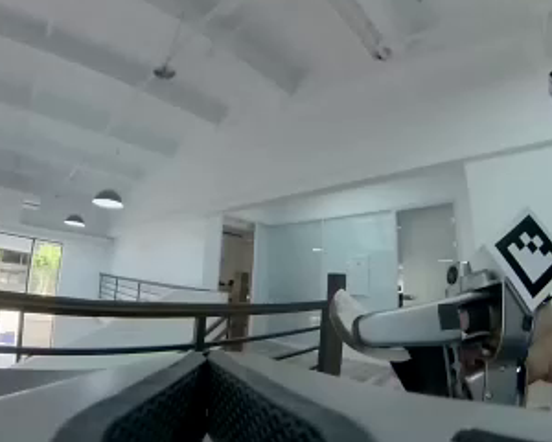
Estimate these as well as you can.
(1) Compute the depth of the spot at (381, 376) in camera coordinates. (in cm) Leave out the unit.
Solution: 376
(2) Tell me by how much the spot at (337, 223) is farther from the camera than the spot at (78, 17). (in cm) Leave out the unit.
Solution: 317
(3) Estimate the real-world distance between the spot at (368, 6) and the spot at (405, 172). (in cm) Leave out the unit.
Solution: 161
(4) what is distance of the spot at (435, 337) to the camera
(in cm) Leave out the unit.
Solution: 20
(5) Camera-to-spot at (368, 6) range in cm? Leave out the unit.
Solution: 225
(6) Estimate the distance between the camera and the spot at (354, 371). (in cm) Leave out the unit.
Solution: 406
